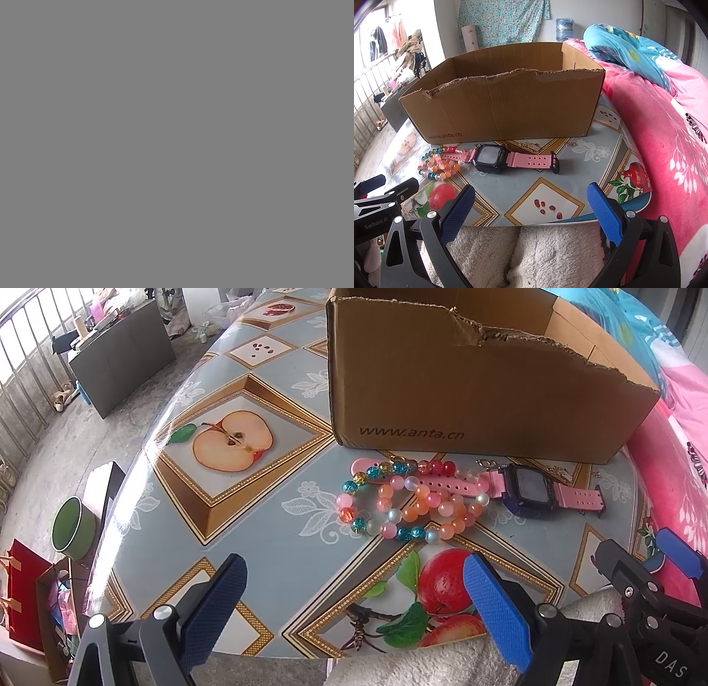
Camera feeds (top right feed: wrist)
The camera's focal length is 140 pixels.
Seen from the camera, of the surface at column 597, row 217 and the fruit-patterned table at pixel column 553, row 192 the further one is the fruit-patterned table at pixel column 553, row 192.
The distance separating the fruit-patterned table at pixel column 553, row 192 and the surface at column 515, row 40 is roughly 222.2 centimeters.
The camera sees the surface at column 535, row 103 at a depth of 16.8 centimeters.
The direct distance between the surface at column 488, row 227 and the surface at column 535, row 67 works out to 35.9 centimeters.
